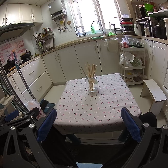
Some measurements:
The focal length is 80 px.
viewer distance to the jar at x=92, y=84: 55 cm.
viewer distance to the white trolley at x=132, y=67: 96 cm.
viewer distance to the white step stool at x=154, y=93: 56 cm.
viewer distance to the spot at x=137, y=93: 96 cm.
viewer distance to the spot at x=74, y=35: 159 cm.
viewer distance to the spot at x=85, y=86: 67 cm.
